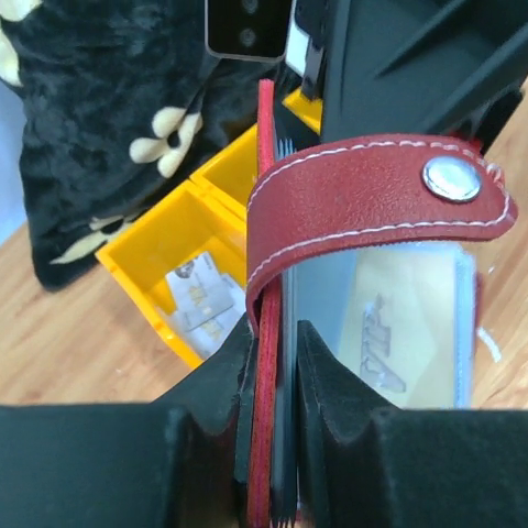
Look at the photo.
| the yellow three-compartment bin @ (194, 222) sideways correction | 4.0 in to the left |
| the yellow three-compartment bin @ (194, 222) approach-axis distance ahead of gripper | 10.9 in |
